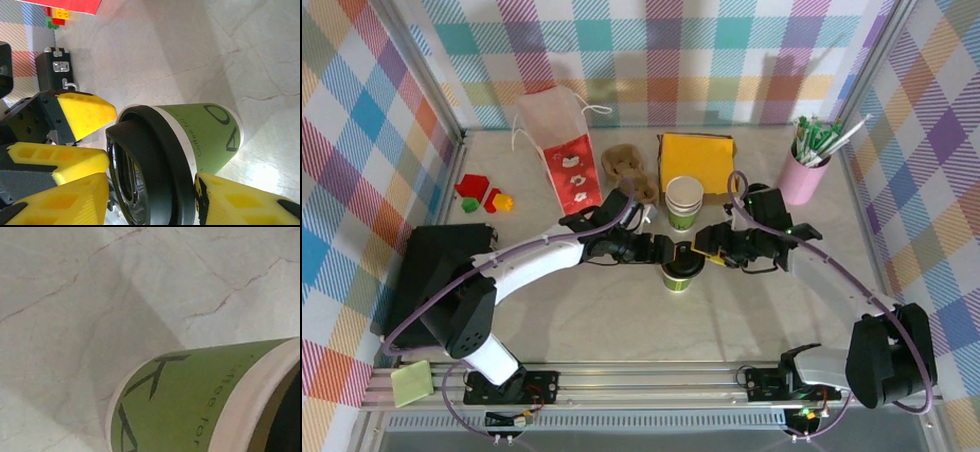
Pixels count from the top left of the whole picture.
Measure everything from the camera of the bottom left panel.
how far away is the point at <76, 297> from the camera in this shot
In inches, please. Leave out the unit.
7.4

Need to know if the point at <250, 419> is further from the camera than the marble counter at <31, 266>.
No

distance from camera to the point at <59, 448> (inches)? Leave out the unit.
7.3

